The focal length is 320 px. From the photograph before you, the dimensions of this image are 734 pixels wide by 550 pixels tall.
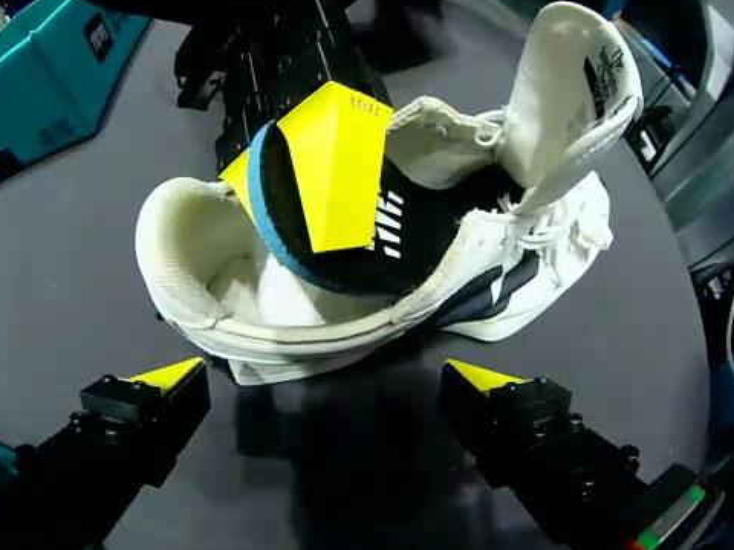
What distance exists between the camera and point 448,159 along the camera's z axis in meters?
0.135

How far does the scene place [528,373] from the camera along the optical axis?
7.59 inches

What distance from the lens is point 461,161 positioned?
0.136 m

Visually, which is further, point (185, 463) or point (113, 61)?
point (113, 61)

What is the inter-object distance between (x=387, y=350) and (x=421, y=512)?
0.357 feet

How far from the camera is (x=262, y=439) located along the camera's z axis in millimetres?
165

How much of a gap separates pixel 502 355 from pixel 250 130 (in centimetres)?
19.2

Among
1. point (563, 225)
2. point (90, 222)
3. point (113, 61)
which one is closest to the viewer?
point (563, 225)

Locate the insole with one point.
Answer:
[366, 258]

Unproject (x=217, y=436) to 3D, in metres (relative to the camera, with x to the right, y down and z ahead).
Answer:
(-0.086, 0.098, 0.161)

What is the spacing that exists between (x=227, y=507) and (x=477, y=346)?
18.7 cm

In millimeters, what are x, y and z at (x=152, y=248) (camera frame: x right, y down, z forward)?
(-61, -7, 77)

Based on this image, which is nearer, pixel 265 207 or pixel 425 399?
pixel 265 207

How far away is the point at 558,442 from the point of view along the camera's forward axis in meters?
0.058

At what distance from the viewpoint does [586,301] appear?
0.214 m

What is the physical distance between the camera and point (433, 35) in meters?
0.316

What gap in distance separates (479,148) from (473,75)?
0.778ft

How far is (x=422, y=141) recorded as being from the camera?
0.126m
